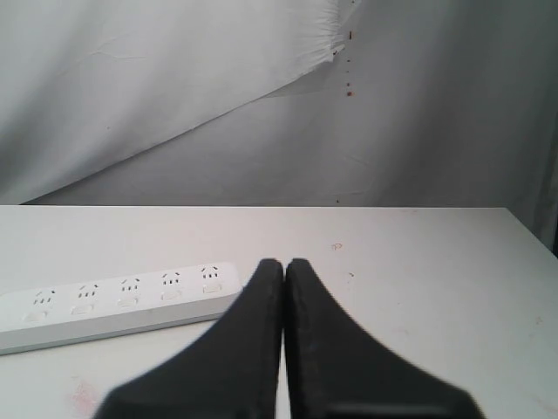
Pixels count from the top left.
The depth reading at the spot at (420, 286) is 47.5 centimetres.
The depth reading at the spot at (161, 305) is 41.2 centimetres.
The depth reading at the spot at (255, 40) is 81.7 centimetres.
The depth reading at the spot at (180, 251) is 55.7 centimetres.
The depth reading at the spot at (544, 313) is 43.1 centimetres.
